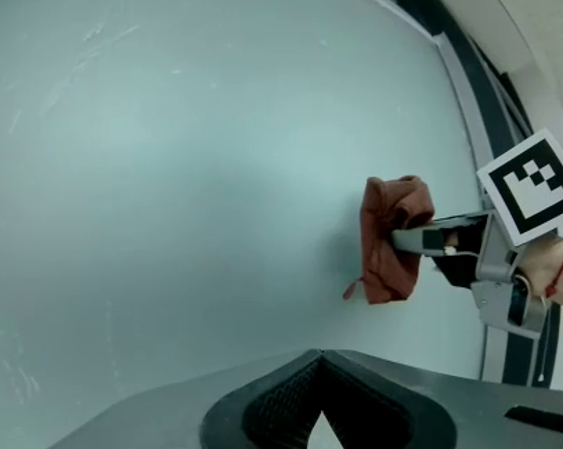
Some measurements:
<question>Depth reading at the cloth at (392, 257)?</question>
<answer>8.2 inches</answer>
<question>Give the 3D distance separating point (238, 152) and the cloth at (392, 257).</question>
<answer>8.0 inches</answer>
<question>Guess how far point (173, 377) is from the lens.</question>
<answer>6.1 inches</answer>
